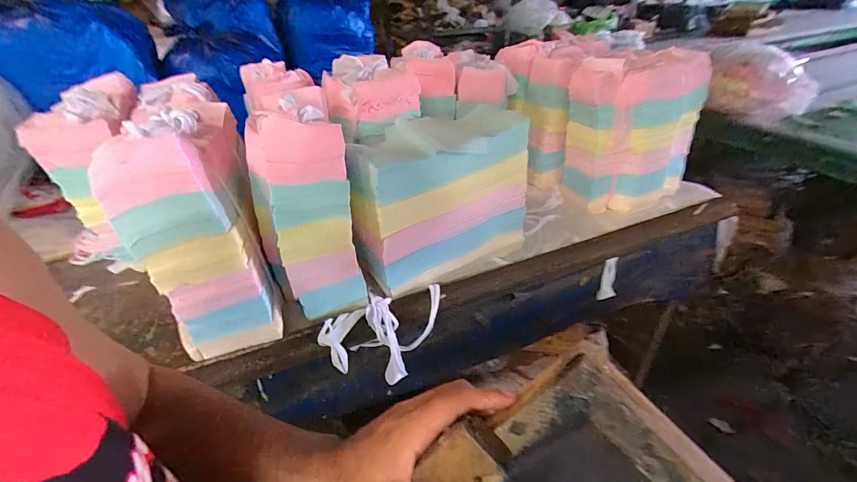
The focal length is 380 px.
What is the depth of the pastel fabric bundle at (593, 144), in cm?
90.6
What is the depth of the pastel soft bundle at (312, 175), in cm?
60.9
